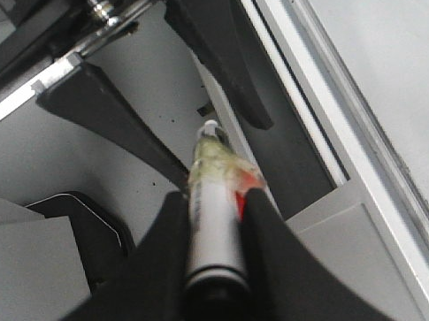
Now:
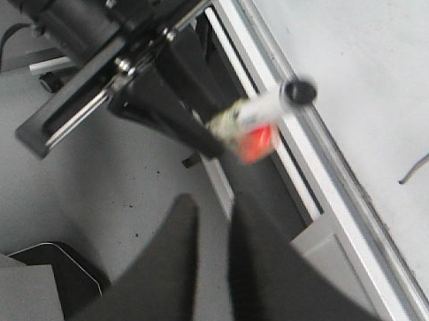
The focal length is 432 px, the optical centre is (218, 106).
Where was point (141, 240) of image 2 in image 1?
[158, 188]
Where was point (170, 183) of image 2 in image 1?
[185, 132]
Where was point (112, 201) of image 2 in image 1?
hidden
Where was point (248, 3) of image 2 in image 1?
out of view
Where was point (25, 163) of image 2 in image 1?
[38, 113]
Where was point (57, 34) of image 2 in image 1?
moved
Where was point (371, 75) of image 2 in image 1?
[419, 23]
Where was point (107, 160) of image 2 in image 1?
hidden
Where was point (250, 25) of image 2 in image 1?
out of view
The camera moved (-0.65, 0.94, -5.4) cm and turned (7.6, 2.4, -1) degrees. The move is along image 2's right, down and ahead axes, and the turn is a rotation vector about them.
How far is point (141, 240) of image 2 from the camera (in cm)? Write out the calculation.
In image 1: (158, 188)
Lens distortion: small
With the camera's turn undone = (158, 188) rotated by (-7.6, -2.4, 1) degrees = (135, 249)
Parallax in y = 249 - 240 = 9 px, too small to triangulate
Estimated depth ≈ 111.4 cm
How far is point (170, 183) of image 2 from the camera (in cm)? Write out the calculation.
In image 1: (185, 132)
Lens distortion: small
With the camera's turn undone = (185, 132) rotated by (-7.6, -2.4, 1) degrees = (165, 190)
Parallax in y = 190 - 183 = 7 px, too small to triangulate
Estimated depth ≈ 120.6 cm
